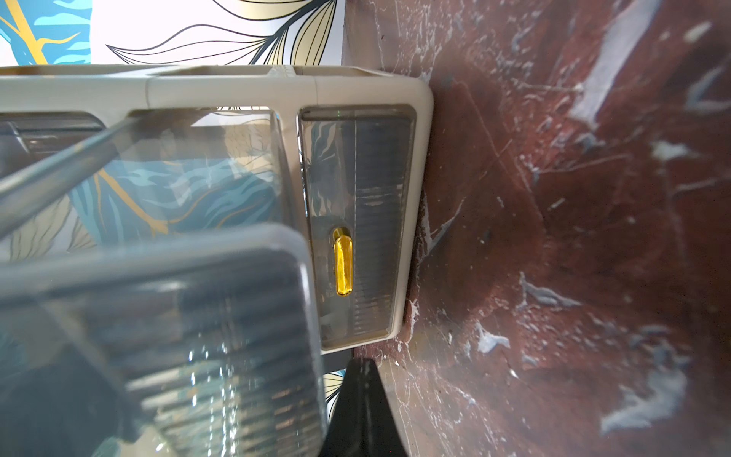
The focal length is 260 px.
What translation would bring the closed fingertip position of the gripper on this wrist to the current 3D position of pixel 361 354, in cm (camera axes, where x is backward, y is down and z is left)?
(-41.5, 19.0, -0.5)

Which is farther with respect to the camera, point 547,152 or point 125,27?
point 125,27

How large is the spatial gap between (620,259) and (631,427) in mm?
44

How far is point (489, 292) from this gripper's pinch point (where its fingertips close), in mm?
72

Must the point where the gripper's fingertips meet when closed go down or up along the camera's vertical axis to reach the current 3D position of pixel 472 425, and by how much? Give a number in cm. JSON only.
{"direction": "down", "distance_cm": 5.9}

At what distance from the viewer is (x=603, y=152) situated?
7.2 centimetres

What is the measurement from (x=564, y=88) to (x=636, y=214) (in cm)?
4.0

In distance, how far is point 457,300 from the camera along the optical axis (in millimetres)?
152

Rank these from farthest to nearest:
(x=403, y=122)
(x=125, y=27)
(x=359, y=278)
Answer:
(x=125, y=27) → (x=359, y=278) → (x=403, y=122)

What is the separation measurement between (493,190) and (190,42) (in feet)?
1.575

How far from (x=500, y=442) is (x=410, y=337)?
4.32 inches

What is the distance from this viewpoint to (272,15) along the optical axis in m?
0.374

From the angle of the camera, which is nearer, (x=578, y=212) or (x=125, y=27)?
(x=578, y=212)

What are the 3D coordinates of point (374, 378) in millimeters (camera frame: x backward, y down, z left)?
(-81, 46, -5)

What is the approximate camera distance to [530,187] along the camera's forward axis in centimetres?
9.5

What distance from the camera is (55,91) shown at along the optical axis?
0.108 meters

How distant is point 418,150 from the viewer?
0.508ft

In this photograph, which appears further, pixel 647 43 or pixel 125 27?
pixel 125 27

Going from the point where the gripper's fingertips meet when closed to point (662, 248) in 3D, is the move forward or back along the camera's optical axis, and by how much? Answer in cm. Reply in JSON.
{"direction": "back", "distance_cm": 3.3}

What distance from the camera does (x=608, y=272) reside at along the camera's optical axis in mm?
73

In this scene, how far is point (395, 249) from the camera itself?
0.195 meters

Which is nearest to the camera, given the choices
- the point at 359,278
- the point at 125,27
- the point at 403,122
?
the point at 403,122

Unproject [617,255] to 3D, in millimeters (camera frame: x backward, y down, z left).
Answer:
(-71, 8, -72)

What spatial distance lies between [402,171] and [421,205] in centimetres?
3.5

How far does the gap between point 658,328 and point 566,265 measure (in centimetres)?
2.5

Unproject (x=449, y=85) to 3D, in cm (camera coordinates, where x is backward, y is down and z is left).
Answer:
(-13.7, -6.9, -4.9)

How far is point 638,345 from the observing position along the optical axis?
0.068m
